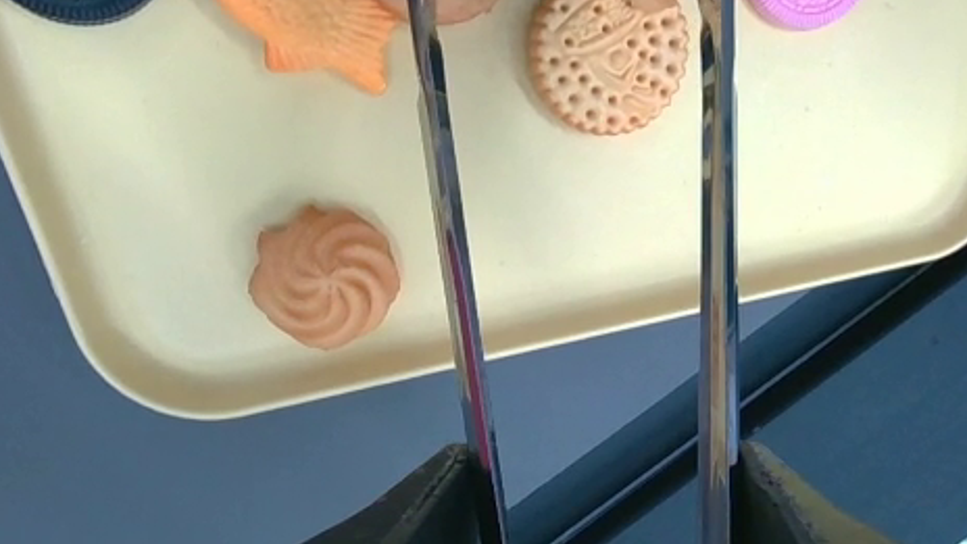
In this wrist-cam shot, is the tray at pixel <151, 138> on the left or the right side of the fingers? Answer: I'm going with left.
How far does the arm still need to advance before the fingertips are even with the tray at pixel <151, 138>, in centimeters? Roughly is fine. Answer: 10 centimeters more.
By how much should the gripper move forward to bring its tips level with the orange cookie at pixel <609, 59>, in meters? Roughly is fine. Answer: 0.14 meters along the approach axis.
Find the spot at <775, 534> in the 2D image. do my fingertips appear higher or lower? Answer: The fingertips are higher in the 2D image.
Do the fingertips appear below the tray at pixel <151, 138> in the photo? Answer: Yes.
